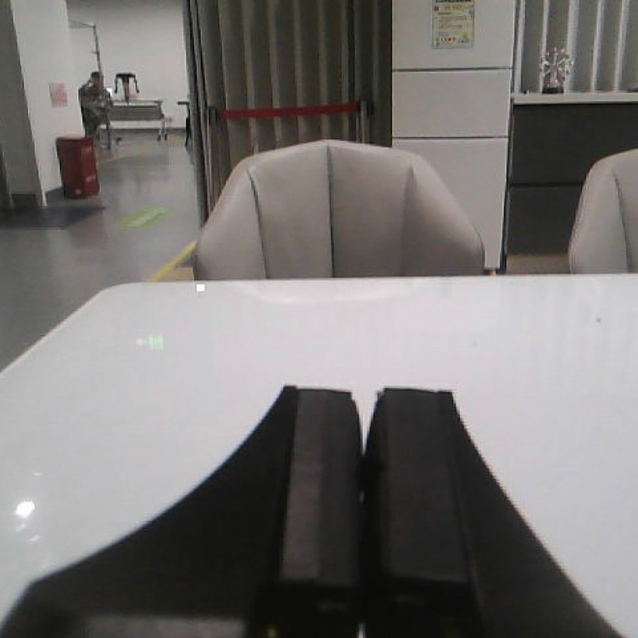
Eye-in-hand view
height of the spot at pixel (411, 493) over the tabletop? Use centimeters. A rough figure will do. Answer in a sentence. It's 21 centimeters up.
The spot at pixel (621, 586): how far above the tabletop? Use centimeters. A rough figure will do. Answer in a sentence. Its height is 0 centimeters.
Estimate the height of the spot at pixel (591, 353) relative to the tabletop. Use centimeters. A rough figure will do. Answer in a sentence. It's 0 centimeters up.
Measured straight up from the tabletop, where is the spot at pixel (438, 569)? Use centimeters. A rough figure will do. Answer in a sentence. It's 21 centimeters up.
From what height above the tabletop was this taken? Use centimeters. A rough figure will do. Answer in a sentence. The camera is at 26 centimeters.
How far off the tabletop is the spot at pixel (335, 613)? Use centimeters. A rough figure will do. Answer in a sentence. Its height is 21 centimeters.
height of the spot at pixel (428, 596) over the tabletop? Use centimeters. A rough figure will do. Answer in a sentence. Its height is 21 centimeters.
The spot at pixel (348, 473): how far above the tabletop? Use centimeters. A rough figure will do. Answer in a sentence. It's 21 centimeters up.
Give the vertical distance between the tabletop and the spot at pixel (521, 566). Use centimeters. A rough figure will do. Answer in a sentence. Its height is 21 centimeters.
